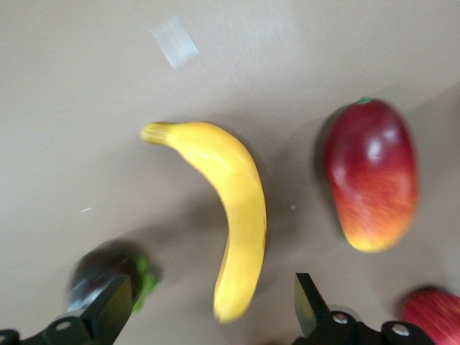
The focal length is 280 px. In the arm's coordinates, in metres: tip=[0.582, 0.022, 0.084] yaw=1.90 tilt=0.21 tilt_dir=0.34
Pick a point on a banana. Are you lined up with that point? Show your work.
Banana: pixel (237, 208)
Where the gripper would land: (220, 213)
Offset right in the image ≈ 0.015 m
Offset up in the image ≈ 0.020 m
Image right, in the arm's axes = (cos(yaw), sin(yaw)) = (cos(1.90), sin(1.90)) = (-0.323, 0.946)
Image up, in the arm's axes = (-sin(yaw), cos(yaw)) = (-0.946, -0.323)
Move = offset right * image right + offset up * image up = 0.015 * (-0.323, 0.946) + 0.020 * (-0.946, -0.323) = (-0.024, 0.008) m
New position = tip + move = (0.582, 0.022) + (-0.024, 0.008) = (0.558, 0.030) m
Length of the move = sqrt((-0.024)^2 + 0.008^2) = 0.025 m
Lined up (within 0.02 m)? 0.025 >= 0.02, so no
